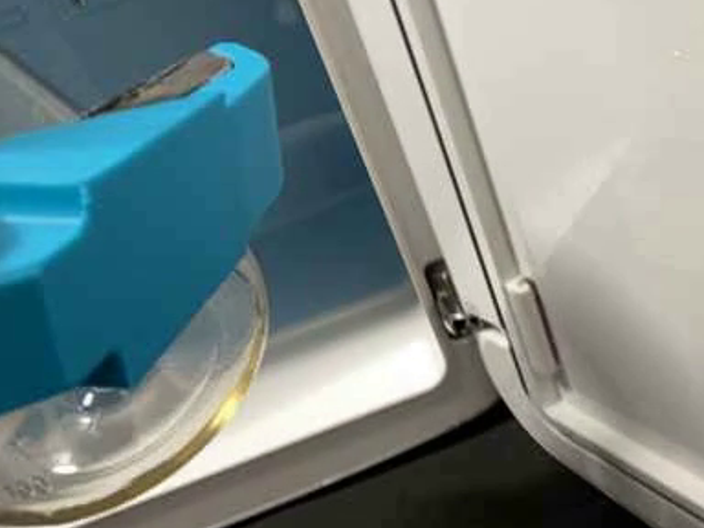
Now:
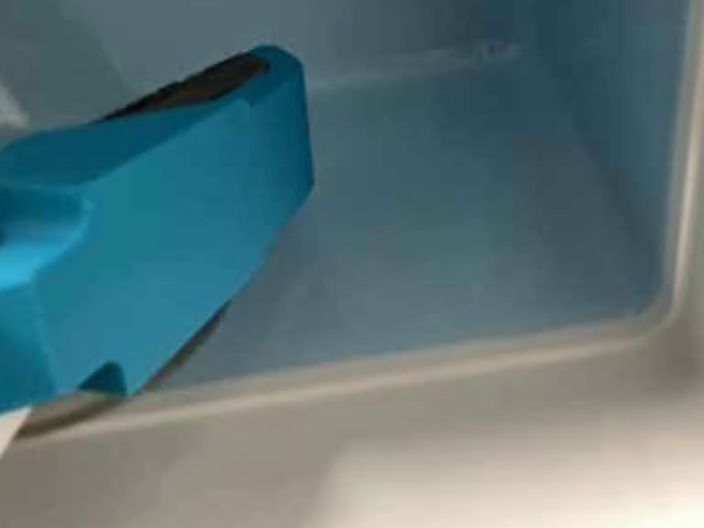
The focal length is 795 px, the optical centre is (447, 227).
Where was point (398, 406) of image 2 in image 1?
[296, 342]
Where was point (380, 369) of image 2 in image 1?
[289, 331]
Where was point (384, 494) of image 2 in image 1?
[287, 371]
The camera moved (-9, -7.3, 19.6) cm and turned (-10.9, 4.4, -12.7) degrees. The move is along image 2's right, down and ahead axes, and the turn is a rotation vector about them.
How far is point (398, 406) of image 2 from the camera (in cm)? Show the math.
In image 1: (296, 342)
Lens distortion: small
With the camera's turn undone = (296, 342) rotated by (10.9, -4.4, 12.7) degrees = (228, 149)
Disparity in y = 149 - 406 = -257 px
Pixels from centre = 149 - 227 = -78 px
Depth = (focal length * move down - pixels from centre * move ahead) / disparity = (795 * (-7.3) - (-78) * 19.6) / (-257) = (-5803.5 - (-1528.8)) / (-257) = -4274.7 / (-257) = 16.6 cm
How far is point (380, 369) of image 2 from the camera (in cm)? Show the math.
In image 1: (289, 331)
Lens distortion: small
With the camera's turn undone = (289, 331) rotated by (10.9, -4.4, 12.7) degrees = (223, 136)
Disparity in y = 136 - 369 = -233 px
Pixels from centre = 136 - 227 = -91 px
Depth = (focal length * move down - pixels from centre * move ahead) / disparity = (795 * (-7.3) - (-91) * 19.6) / (-233) = (-5803.5 - (-1783.6)) / (-233) = -4019.9 / (-233) = 17.3 cm
